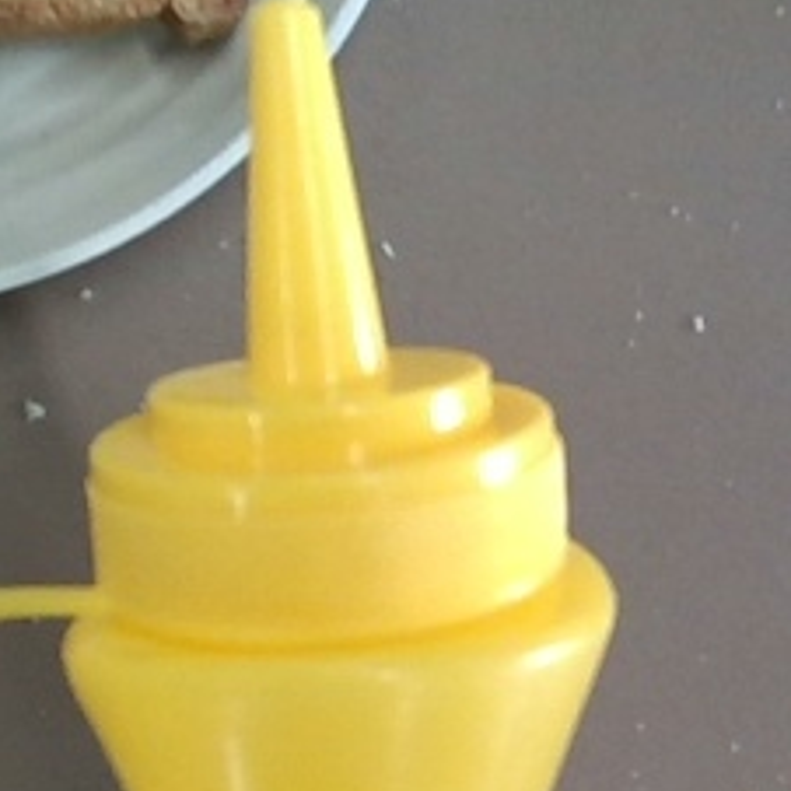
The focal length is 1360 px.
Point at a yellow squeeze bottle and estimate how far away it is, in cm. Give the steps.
Pixel: (334, 656)
Edge pixels: (124, 781), (614, 614)
Size in pixels = √((614 - 124)² + (781 - 614)²) = 518 px
Physical size ≈ 4.2 cm
Distance from the camera = focal length × physical size / size in pixels = 1360 × 4.2 / 518 = 11.0 cm
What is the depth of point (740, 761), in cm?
30.4
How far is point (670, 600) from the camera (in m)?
0.29
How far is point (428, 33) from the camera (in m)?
0.25
